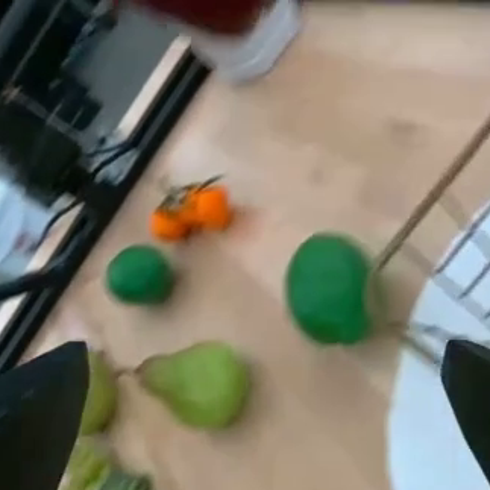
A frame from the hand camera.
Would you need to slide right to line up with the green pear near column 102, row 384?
No.
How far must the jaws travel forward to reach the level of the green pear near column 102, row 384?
I'd say 35.6 centimetres.
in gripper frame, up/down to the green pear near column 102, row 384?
Looks like 23.8 centimetres down.
